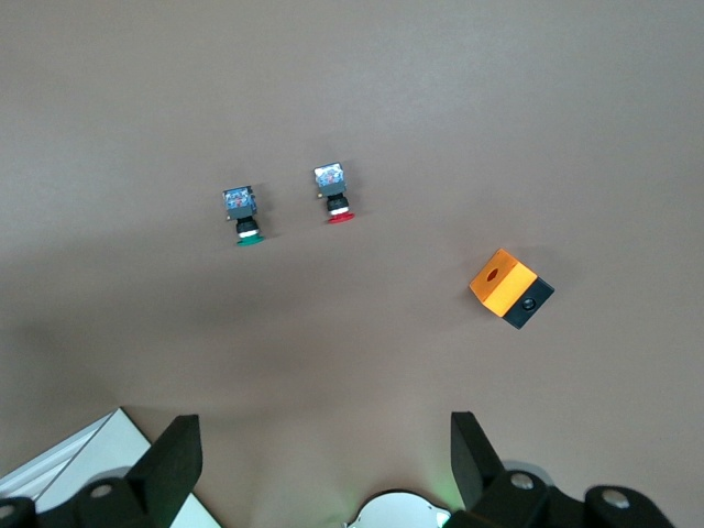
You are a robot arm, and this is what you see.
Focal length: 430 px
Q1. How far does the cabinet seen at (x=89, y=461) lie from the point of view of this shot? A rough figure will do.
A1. 57 cm.

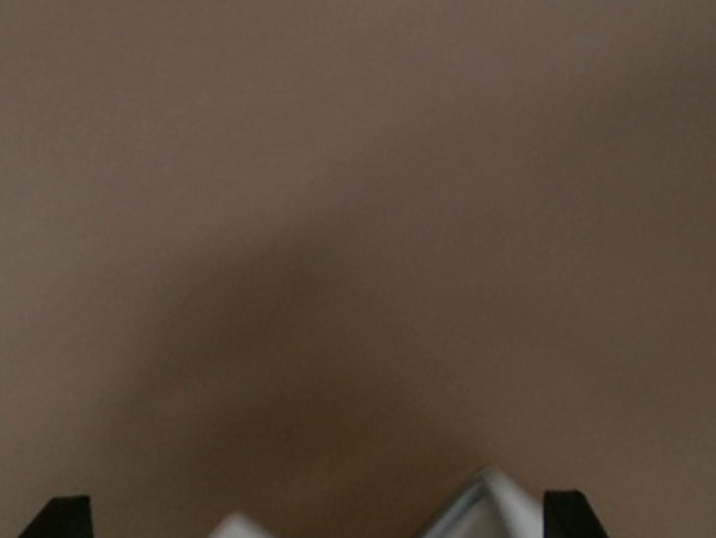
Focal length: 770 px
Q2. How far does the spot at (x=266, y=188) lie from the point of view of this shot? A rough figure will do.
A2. 45 cm.

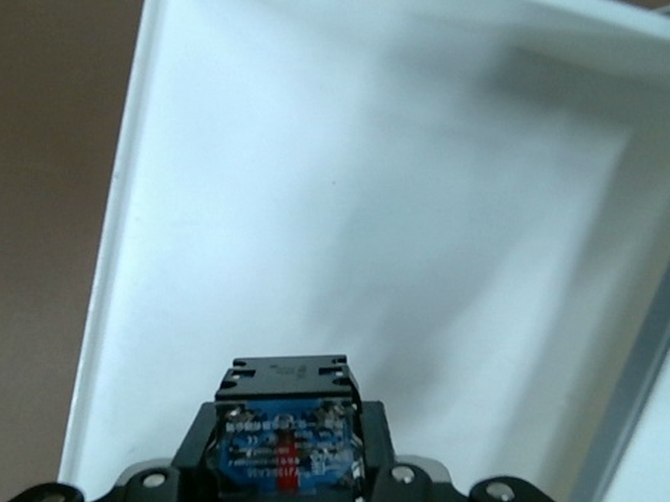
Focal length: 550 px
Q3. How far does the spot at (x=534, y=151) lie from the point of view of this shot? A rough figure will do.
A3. 23 cm.

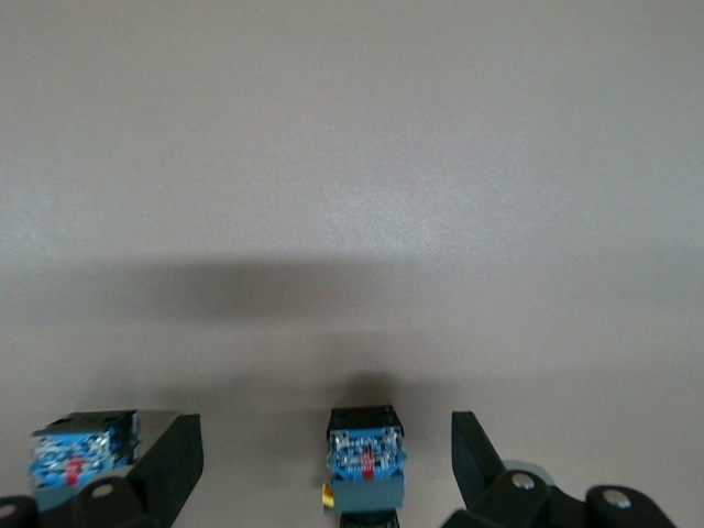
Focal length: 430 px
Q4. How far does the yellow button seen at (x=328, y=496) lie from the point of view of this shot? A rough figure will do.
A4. 20 cm.

